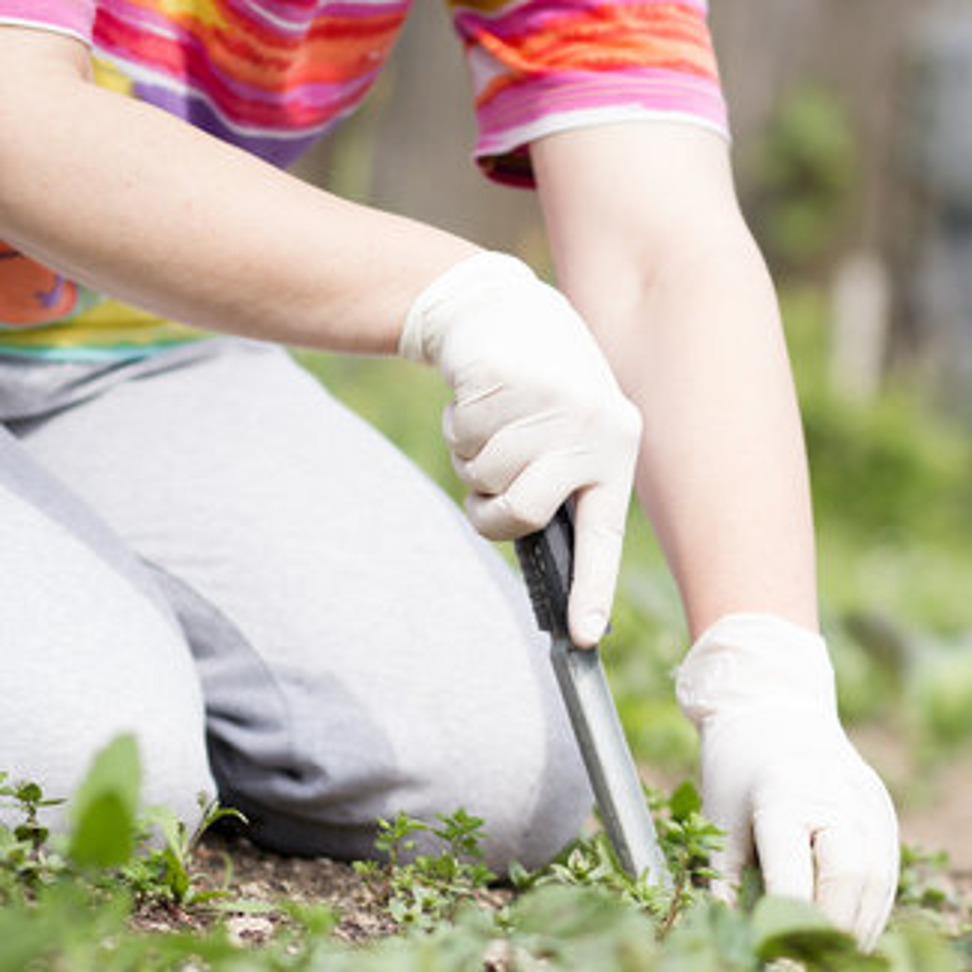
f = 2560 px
1. Estimate the real-world distance between the gardening tool at x=590, y=704 and the glove cuff at x=758, y=674.
A: 9.3 centimetres
B: 2.5 centimetres
C: 4.8 centimetres
A
2. open gripper how much for the white garden glove at x=530, y=417?
A: 28.4 centimetres
B: 52.6 centimetres
C: 8.3 centimetres
D: 15.4 centimetres
C
3. What would a ruler say the glove cuff at x=758, y=674 is, lengthwise?
A: 7.6 centimetres
B: 13.0 centimetres
A
4. Looking at this photo, what's the depth of the glove cuff at x=758, y=674?
A: 59.0 centimetres
B: 123.8 centimetres
B
